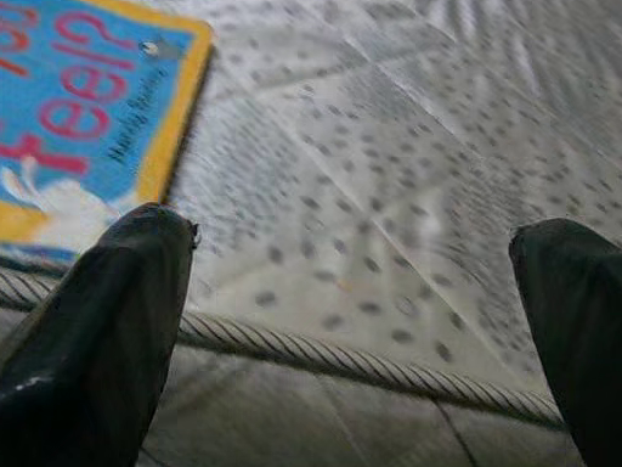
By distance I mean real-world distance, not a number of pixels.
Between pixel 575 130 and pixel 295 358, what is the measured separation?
0.898 feet

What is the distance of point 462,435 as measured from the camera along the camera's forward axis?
0.614ft

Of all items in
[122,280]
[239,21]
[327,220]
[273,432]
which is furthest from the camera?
[239,21]

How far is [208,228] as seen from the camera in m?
0.202

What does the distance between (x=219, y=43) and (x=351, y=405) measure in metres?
0.216

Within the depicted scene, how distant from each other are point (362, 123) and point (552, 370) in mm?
206

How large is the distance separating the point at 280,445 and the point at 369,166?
0.139m

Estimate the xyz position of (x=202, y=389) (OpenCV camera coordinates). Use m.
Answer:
(-0.038, 0.054, 0.175)

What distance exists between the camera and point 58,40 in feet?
0.765

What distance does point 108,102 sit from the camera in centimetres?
22.0

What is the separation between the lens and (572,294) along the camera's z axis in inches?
3.17

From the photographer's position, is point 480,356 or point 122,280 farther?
point 480,356

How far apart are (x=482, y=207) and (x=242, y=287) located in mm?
139

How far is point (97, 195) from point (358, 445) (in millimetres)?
136

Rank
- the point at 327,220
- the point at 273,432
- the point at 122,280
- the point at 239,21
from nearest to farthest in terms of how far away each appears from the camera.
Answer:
the point at 122,280 → the point at 273,432 → the point at 327,220 → the point at 239,21

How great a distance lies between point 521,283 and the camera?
103 millimetres

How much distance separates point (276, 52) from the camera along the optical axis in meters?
0.298

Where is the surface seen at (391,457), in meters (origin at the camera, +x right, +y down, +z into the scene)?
(0.030, 0.083, 0.187)

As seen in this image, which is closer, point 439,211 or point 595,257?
point 595,257

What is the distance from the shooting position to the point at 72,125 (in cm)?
20.6

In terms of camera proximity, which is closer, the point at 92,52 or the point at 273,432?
the point at 273,432

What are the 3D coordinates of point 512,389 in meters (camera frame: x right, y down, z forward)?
(0.078, 0.060, 0.193)

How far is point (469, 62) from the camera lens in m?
0.361
